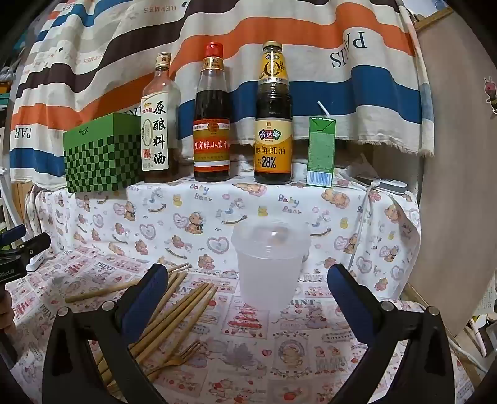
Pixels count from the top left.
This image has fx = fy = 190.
Operator: Is the width of the translucent plastic cup at (271,249) above 10 cm? (yes/no)
Robot: No.
Operator: What's the camera's distance to the translucent plastic cup at (271,249)? No need to be exact.
Robot: Roughly 19 cm.
